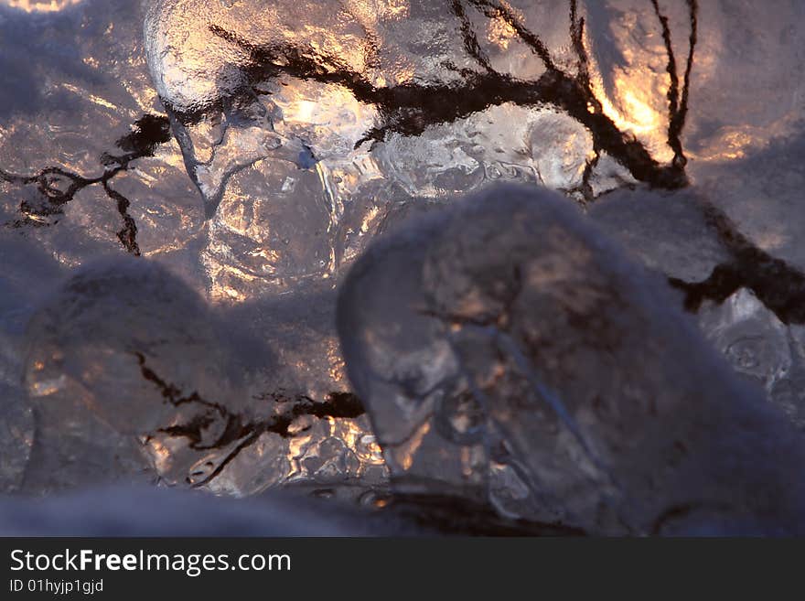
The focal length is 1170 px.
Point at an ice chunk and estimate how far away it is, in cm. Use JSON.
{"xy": [118, 370], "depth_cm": 32.5}
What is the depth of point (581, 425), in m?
0.291
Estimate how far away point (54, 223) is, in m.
0.397
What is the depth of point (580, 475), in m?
0.297
